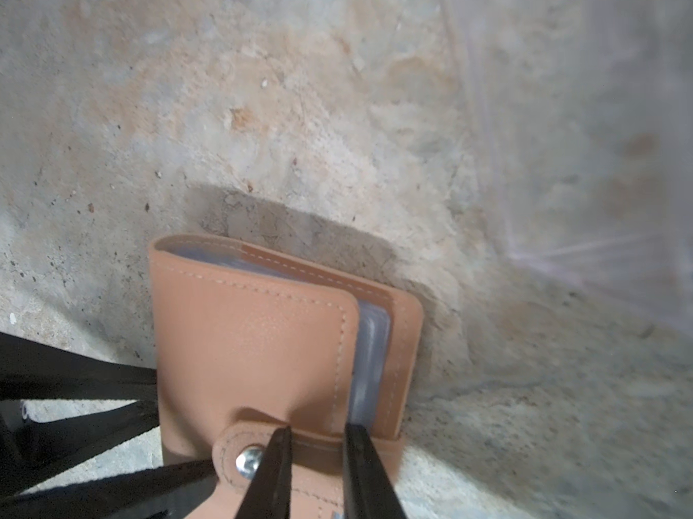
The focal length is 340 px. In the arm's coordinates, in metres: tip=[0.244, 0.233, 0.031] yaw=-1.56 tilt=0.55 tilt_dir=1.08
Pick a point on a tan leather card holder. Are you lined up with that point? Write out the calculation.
Tan leather card holder: at (257, 336)
Spot straight below the gripper: (326, 429)
Error right in the image ≈ -0.023 m
Error up in the image ≈ 0.023 m
Image right, in the arm's axes = (cos(yaw), sin(yaw)) = (cos(-1.56), sin(-1.56)) = (0.011, -1.000)
Image up, in the arm's axes = (-sin(yaw), cos(yaw)) = (1.000, 0.011)
Move = error right * image right + error up * image up = -0.023 * (0.011, -1.000) + 0.023 * (1.000, 0.011) = (0.023, 0.023) m
Target = tip + move = (0.244, 0.233) + (0.023, 0.023) = (0.267, 0.256) m
Length of the move = sqrt(0.023^2 + 0.023^2) = 0.033 m
Lined up (within 0.02 m)? 0.033 >= 0.02, so no
